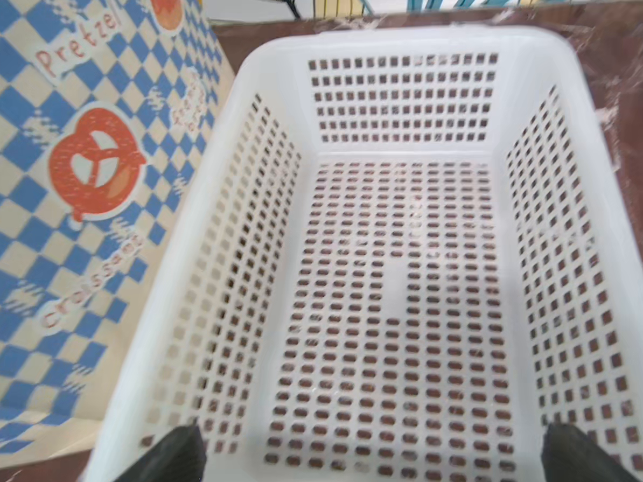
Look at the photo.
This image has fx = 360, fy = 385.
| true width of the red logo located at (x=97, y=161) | 5.3 cm |
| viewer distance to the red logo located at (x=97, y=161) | 19.6 cm |
